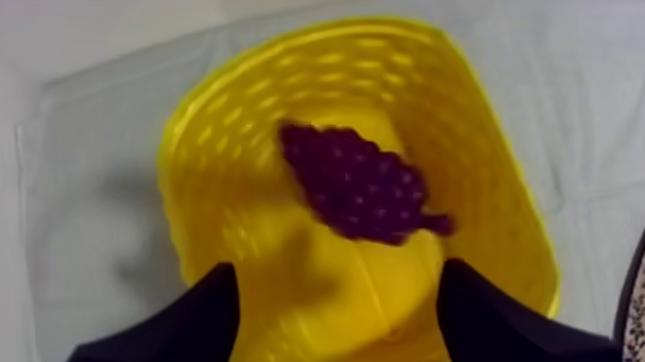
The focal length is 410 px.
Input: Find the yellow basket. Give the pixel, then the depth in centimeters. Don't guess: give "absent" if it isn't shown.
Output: (499, 141), 21.1 centimeters
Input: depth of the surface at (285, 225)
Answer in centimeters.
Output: Looks like 32.4 centimeters.
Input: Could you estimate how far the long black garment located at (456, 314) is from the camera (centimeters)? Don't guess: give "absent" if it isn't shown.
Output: absent
